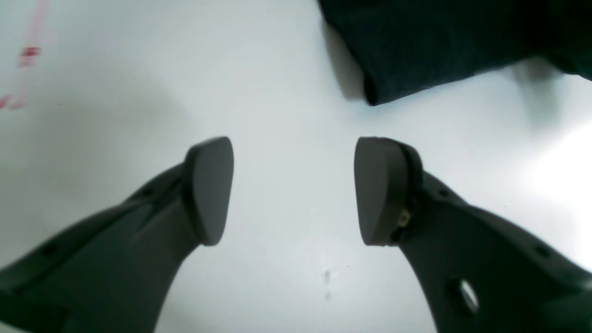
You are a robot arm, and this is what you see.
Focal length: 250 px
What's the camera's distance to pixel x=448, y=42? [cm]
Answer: 30.6 cm
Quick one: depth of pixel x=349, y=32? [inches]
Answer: 10.4 in
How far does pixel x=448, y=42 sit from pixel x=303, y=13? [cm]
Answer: 18.5 cm
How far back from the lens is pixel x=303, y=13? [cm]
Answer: 26.1 cm
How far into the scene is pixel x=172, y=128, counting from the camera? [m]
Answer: 0.205 m
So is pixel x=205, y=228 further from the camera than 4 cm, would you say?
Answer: yes
